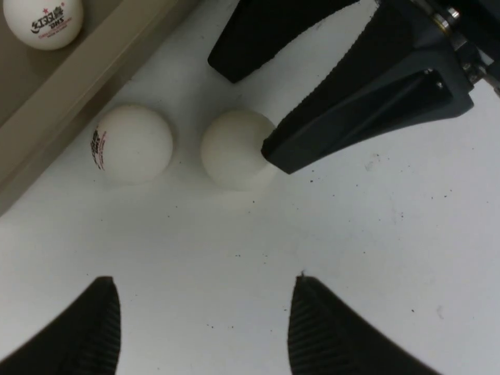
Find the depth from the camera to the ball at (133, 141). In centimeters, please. 22.5cm.
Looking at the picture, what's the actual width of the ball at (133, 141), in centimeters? 3.9cm.
